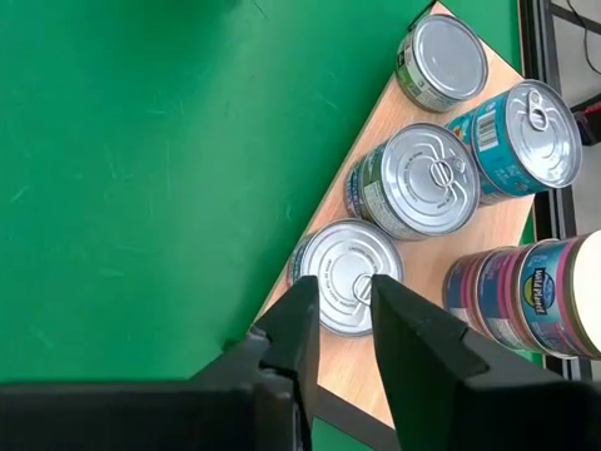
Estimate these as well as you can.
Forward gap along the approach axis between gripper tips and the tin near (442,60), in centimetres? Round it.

30 centimetres

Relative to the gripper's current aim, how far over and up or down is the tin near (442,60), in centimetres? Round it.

right: 12 centimetres, then up: 7 centimetres

